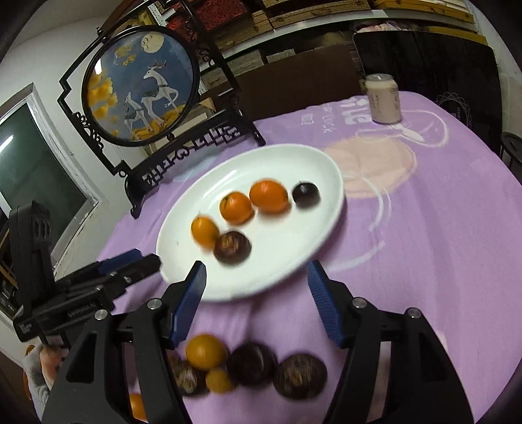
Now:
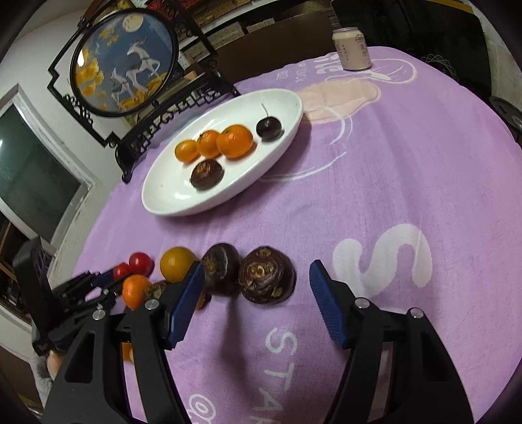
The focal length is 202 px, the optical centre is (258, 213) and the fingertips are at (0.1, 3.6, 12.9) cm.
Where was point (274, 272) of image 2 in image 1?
[312, 380]
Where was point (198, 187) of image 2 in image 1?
[222, 261]
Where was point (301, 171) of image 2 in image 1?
[337, 260]
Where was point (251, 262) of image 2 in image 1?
[289, 368]
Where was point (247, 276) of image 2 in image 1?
[284, 380]
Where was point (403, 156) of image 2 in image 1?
[440, 252]
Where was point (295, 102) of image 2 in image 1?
[333, 171]
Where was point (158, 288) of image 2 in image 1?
[183, 370]
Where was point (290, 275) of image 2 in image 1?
[325, 379]
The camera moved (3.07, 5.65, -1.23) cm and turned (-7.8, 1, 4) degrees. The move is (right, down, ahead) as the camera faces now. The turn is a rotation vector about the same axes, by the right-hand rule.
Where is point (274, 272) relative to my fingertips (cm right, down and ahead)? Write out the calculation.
In image 1: (312, 380)
Lens distortion: too large to triangulate
Estimated depth ~ 12.3 cm
Right of the camera ~ 1.0 cm
Down from the camera ~ 3.8 cm
From the fingertips = (right, down, depth) - fingertips = (1.0, 3.8, 12.3) - (0.1, 3.6, 12.9) = (0.9, 0.2, -0.6) cm
Between the fingers? yes
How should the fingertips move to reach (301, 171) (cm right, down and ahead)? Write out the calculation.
In image 1: (337, 260)
Lens distortion: too large to triangulate
Estimated depth ~ 19.0 cm
Right of the camera ~ 4.2 cm
Down from the camera ~ -4.0 cm
From the fingertips = (right, down, depth) - fingertips = (4.2, -4.0, 19.0) - (0.1, 3.6, 12.9) = (4.1, -7.6, 6.1) cm
Between the fingers? no
